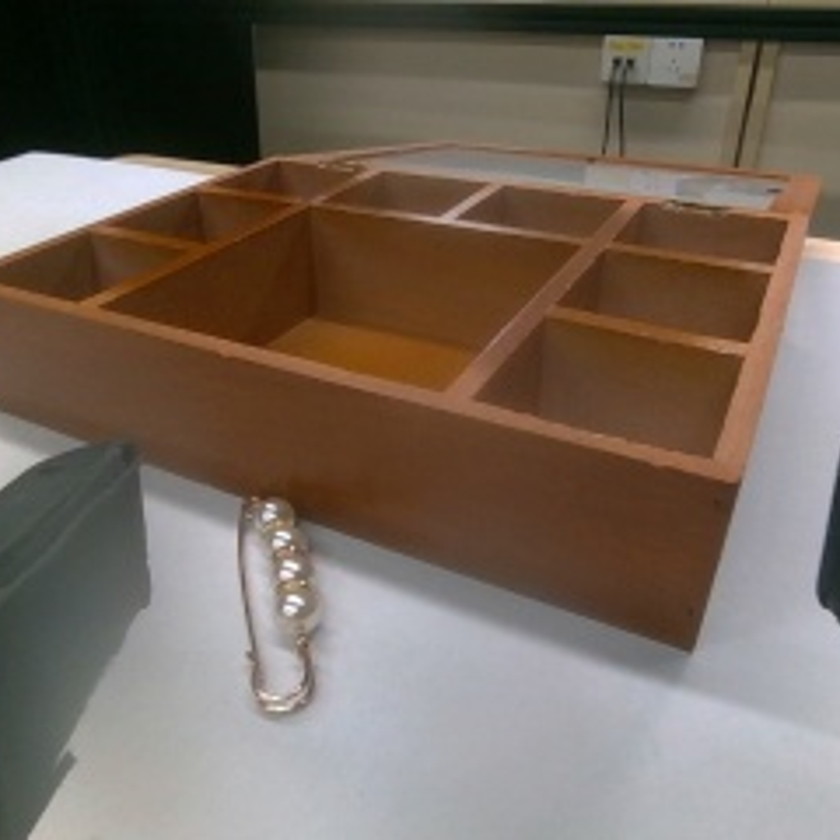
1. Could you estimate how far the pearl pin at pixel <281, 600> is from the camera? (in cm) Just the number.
19.6
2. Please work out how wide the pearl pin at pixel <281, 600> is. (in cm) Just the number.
1.8
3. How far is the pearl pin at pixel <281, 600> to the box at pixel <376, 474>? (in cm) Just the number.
4.0
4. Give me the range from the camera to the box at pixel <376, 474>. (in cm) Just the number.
20.2
